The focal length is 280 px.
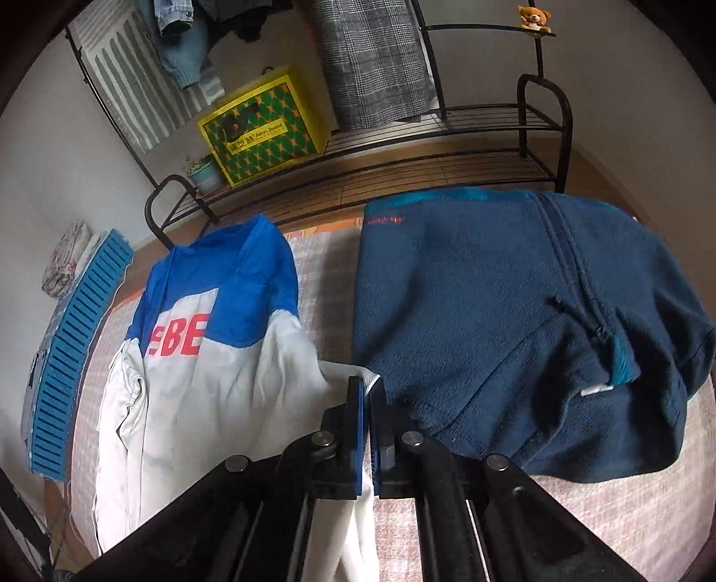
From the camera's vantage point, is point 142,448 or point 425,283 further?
point 142,448

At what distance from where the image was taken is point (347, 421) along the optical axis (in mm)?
86

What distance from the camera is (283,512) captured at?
0.156ft

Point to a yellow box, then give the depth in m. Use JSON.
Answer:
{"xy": [264, 126], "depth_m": 0.596}

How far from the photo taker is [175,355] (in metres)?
0.287

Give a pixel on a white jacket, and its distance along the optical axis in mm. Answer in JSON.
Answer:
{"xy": [215, 403], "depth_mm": 231}

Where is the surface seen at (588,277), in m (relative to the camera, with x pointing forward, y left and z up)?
(0.139, -0.153, 0.023)

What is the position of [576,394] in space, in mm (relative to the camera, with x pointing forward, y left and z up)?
(110, -115, -44)

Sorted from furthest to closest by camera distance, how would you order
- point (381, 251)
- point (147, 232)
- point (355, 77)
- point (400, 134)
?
point (147, 232) → point (400, 134) → point (355, 77) → point (381, 251)

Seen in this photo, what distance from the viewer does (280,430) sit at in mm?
137

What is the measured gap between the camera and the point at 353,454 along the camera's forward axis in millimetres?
73

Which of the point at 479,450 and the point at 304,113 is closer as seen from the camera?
the point at 479,450

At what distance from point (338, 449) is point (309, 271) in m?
0.256

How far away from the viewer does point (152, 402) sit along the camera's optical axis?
0.263 metres

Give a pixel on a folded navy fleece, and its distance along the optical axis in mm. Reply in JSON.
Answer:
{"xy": [515, 323], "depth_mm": 142}

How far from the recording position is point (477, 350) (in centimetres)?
14.2

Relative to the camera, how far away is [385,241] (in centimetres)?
20.2

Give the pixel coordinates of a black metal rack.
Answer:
(448, 134)

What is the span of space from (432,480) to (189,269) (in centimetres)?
41.2

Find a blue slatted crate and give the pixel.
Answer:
(72,354)

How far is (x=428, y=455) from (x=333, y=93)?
0.653 metres

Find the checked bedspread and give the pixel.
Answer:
(604, 506)

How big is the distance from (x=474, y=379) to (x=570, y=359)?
0.189 ft
